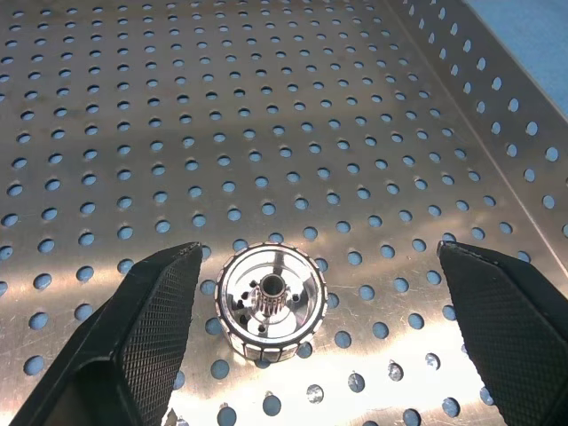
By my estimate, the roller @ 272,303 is 14.8 centimeters from the camera.
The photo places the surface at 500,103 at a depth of 23.3 centimeters.
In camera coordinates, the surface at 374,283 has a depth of 19.4 centimeters.
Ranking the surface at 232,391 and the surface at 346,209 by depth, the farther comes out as the surface at 346,209.
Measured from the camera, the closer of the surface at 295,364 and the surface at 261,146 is the surface at 295,364.
